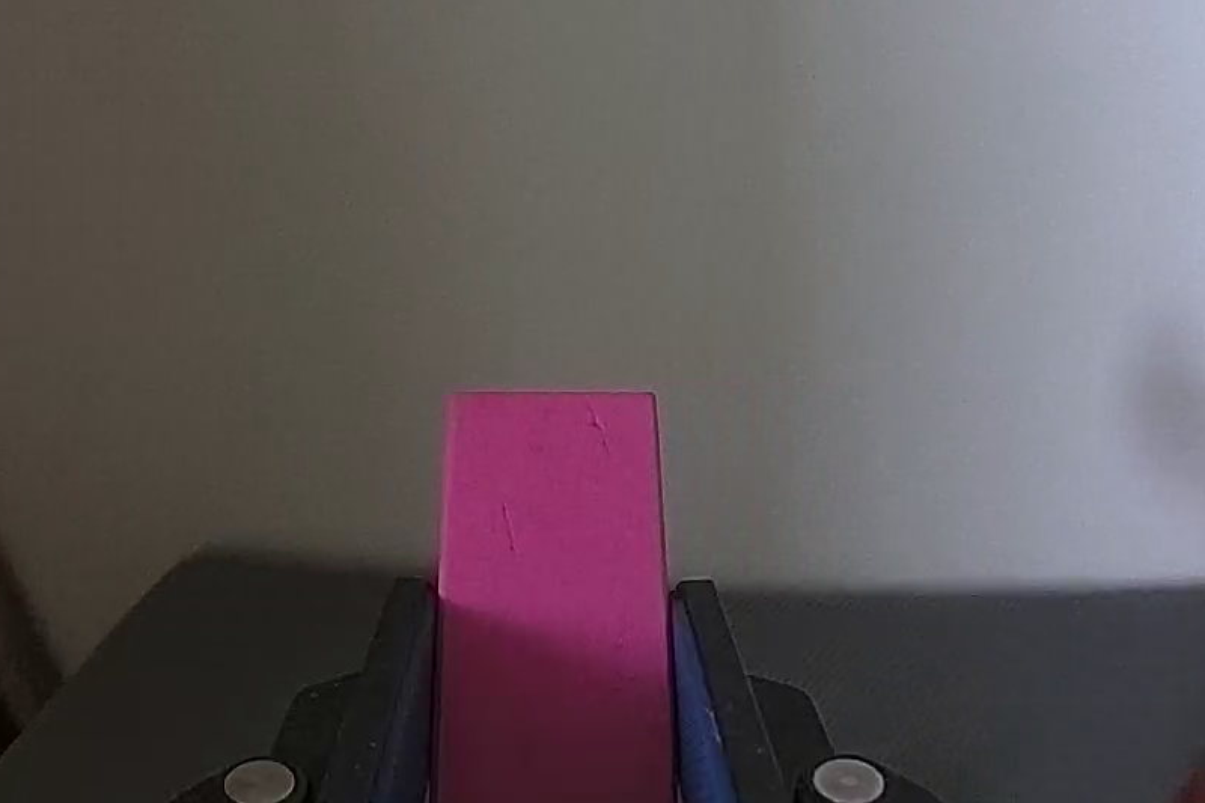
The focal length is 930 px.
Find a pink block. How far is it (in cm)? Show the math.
Pixel: (549, 546)
Edges: (440, 610), (665, 610)
Size in the image = 665 - 440 = 225 px
Physical size: about 2.8 cm
Depth = focal length * physical size / size in the image = 930 * 2.8 / 225 = 11.6 cm
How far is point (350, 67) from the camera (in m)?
0.54
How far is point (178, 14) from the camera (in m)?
0.54
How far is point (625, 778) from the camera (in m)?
0.10
